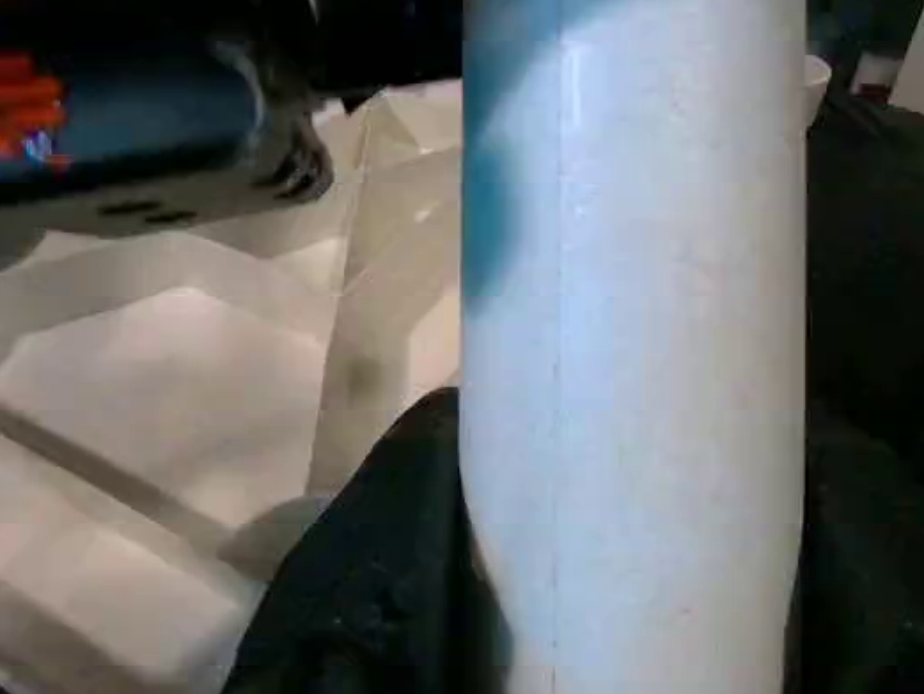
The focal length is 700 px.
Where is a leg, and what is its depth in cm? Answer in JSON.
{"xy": [628, 354], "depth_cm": 7.2}
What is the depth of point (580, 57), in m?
0.073
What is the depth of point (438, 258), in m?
0.333
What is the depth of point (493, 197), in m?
0.080
